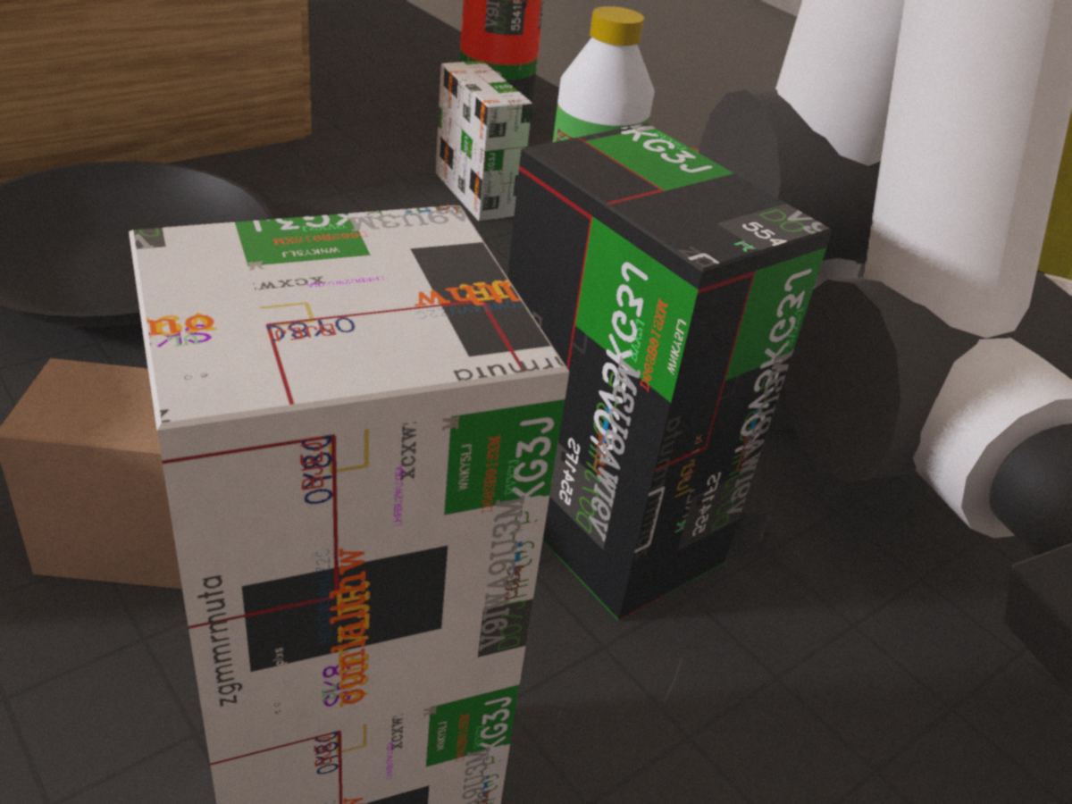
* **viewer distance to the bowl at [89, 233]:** 0.58 m
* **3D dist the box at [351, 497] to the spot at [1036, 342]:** 0.31 m
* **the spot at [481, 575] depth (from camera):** 0.22 m
